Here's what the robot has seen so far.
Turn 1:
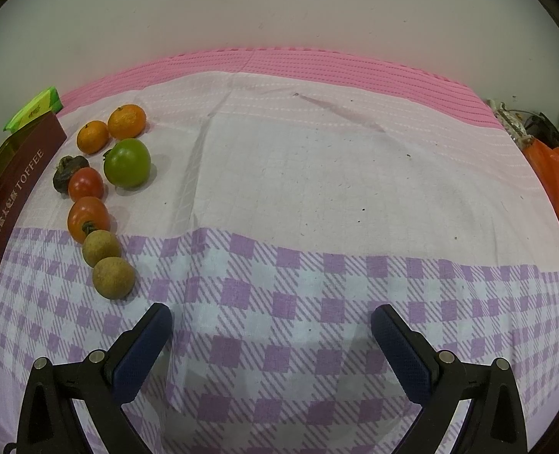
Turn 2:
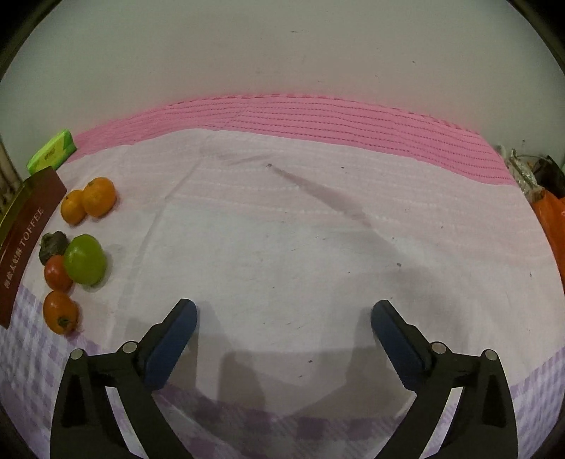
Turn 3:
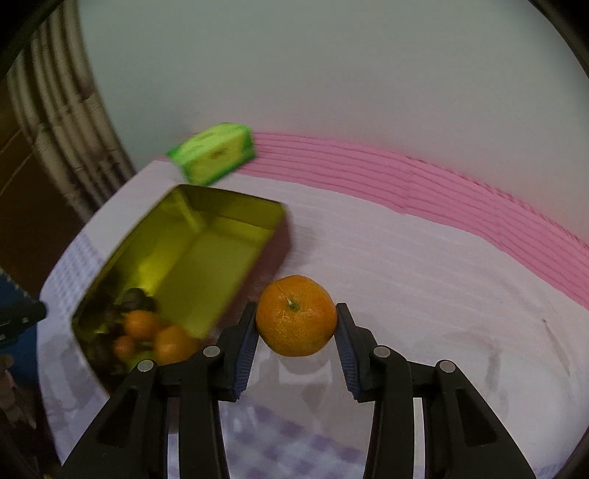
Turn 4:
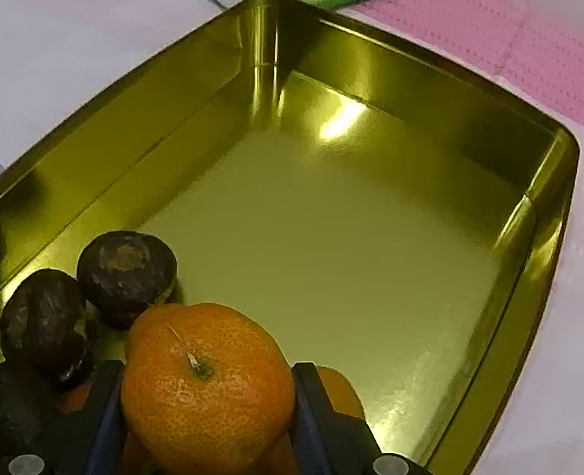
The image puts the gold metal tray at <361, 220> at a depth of 210mm.
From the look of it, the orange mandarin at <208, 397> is 96mm from the camera.
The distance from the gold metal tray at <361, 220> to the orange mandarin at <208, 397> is 130mm.
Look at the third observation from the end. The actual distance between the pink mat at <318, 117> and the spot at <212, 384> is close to 304mm.
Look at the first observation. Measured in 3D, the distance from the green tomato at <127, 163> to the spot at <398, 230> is 187mm.
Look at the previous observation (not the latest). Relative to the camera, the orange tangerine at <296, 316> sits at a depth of 99mm.
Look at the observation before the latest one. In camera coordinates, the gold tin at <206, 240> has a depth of 262mm.
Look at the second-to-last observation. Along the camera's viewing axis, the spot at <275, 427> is 135mm out.
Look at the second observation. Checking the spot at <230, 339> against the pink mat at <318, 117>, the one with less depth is the spot at <230, 339>.
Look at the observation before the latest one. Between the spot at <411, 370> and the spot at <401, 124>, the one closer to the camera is the spot at <411, 370>.
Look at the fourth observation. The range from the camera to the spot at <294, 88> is 257mm.
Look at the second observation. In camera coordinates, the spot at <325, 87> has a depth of 290mm.
